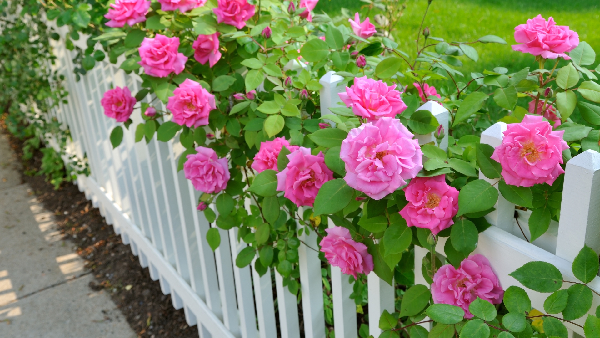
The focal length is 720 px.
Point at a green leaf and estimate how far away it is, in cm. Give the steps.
Location: (539, 276)
Opposite edges: (509, 273), (562, 281)
Size in pixels = √((562 − 509)² + (281 − 273)²) = 54 px
Actual size ≈ 5.5 cm
Distance from the camera = focal length × actual size ÷ size in pixels = 720 × 5.5 ÷ 54 = 73.3 cm
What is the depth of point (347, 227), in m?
0.962
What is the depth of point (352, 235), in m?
0.967
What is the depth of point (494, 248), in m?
0.821
